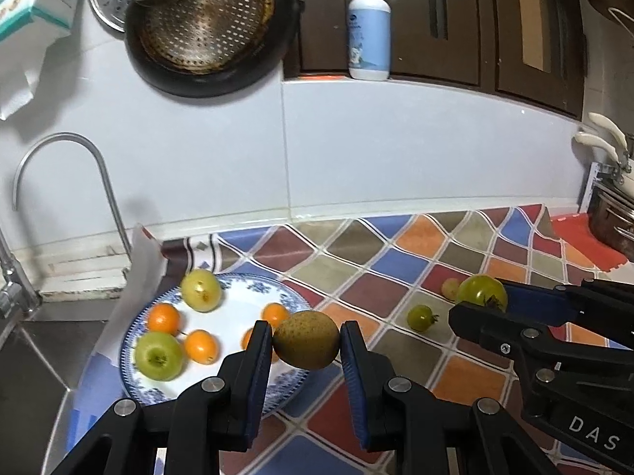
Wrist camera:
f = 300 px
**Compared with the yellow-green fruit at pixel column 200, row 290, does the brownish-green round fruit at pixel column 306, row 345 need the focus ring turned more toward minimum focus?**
Yes

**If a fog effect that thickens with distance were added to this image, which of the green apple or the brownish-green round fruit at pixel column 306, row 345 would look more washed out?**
The green apple

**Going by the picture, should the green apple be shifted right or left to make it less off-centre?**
Right

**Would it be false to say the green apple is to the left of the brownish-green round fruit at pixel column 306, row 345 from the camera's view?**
No

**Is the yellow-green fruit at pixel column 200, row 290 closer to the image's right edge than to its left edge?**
No

